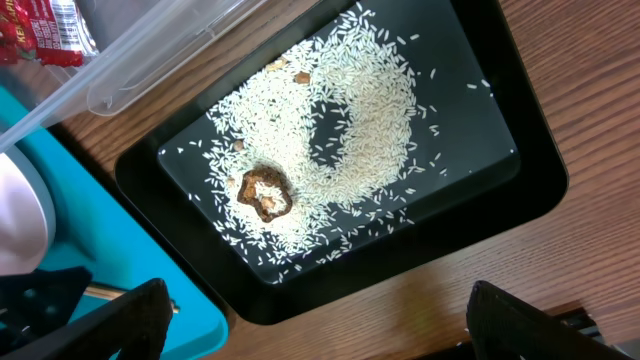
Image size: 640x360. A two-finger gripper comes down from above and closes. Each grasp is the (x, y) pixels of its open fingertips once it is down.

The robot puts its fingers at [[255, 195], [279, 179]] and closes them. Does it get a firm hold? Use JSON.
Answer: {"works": false, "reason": "too_narrow"}

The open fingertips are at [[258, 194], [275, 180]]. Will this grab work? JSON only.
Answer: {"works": false, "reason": "too_narrow"}

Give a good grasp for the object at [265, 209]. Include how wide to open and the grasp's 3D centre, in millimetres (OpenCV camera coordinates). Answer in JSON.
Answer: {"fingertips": [[232, 204], [295, 159]], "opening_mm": 70, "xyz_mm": [-44, 3, 262]}

